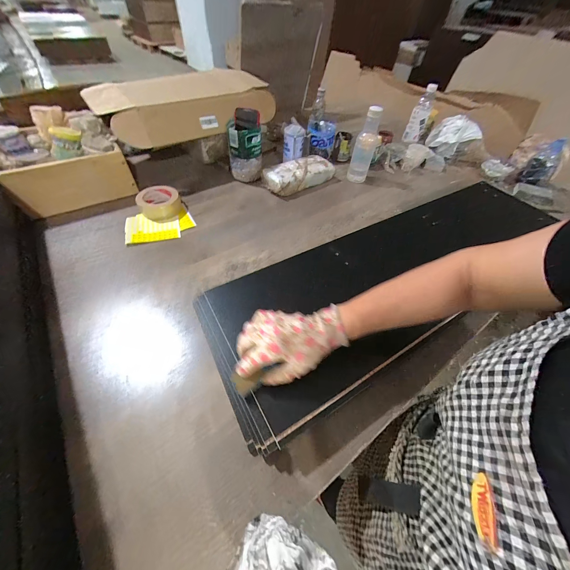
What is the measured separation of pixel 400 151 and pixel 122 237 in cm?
105.5

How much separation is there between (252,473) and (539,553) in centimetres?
29.6

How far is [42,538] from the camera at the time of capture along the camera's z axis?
0.924 ft

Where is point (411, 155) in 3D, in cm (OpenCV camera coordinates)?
(51.2, -52.4, 97.7)

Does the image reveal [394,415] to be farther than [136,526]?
Yes

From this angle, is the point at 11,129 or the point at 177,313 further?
the point at 11,129

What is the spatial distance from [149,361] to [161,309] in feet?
0.362

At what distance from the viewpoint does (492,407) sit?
203 mm

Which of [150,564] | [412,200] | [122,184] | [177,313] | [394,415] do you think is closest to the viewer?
[150,564]

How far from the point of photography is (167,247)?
602 millimetres

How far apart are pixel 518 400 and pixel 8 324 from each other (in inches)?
26.58

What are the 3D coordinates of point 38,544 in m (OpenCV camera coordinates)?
(-0.284, 0.298, 0.277)

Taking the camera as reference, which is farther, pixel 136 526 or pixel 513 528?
pixel 136 526

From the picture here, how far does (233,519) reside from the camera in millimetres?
310

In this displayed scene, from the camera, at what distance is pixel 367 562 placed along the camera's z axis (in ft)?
1.287

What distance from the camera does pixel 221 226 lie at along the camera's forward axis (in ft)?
2.215

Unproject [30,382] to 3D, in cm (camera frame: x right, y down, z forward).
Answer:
(-39.3, 15.0, 37.1)

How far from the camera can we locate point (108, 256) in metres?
0.569

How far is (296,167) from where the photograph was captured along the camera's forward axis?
77.5 cm

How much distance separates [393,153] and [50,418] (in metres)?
1.230

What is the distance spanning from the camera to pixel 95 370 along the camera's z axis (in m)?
0.414

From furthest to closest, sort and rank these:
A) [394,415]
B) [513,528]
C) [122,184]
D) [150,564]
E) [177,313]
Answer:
[122,184] → [177,313] → [394,415] → [150,564] → [513,528]

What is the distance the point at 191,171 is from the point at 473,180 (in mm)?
1104
